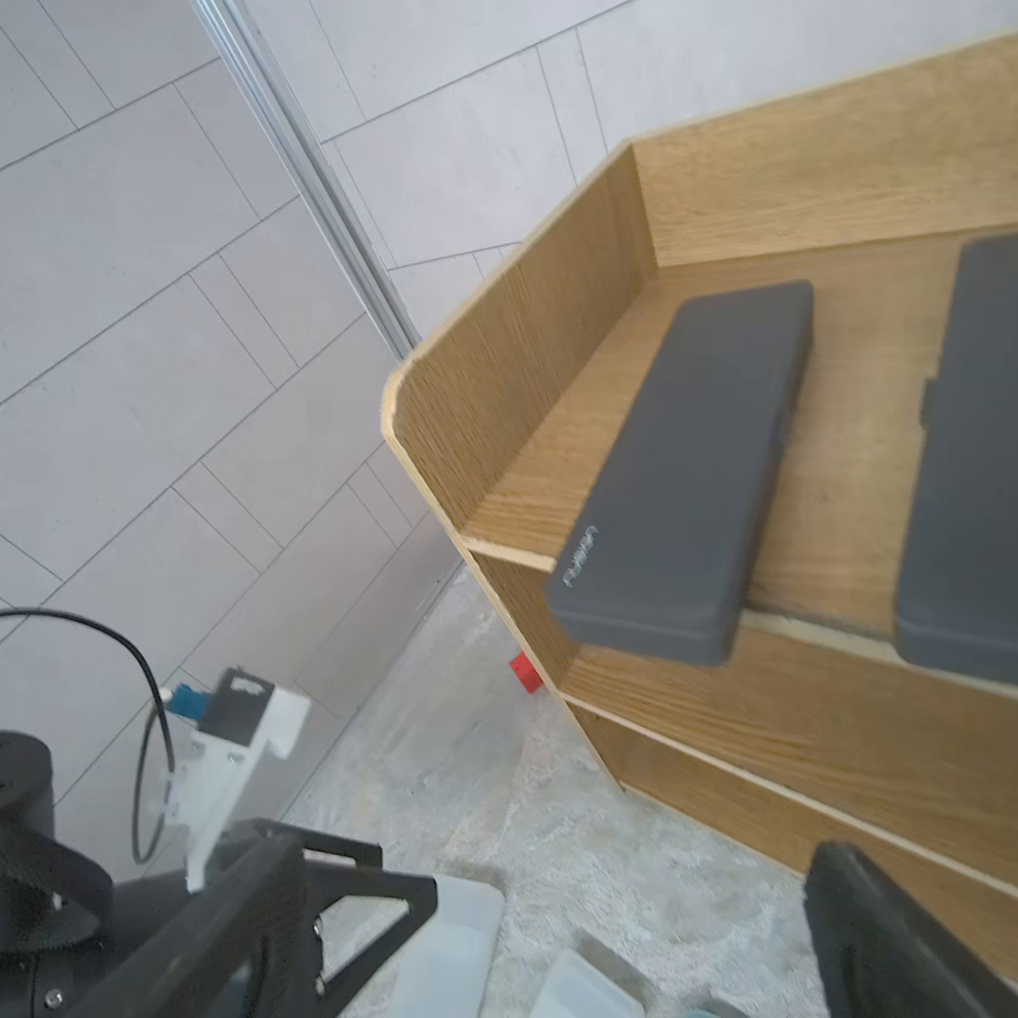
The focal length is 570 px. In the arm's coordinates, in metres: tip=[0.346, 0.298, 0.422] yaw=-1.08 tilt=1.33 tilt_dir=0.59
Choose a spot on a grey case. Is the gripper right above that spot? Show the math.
Grey case: at (642, 591)
Where the gripper would land: (658, 961)
Gap right in the picture ~ 0.009 m (as if seen from straight overhead; perspective puts the point's pixel left of the landing spot)
Gap up in the picture ~ 0.100 m
Picture right, in the arm's axes = (cos(yaw), sin(yaw)) = (cos(-1.08), sin(-1.08)) = (0.471, -0.882)
Picture up, in the arm's axes = (-sin(yaw), cos(yaw)) = (0.882, 0.471)
Move = gap right * picture right + gap up * picture up = 0.009 * (0.471, -0.882) + 0.100 * (0.882, 0.471) = (0.092, 0.039) m
Target = tip + move = (0.346, 0.298) + (0.092, 0.039) = (0.438, 0.337) m
Distance to move = sqrt(0.092**2 + 0.039**2) = 0.100 m
Lined up (within 0.02 m)? 0.100 >= 0.02, so no
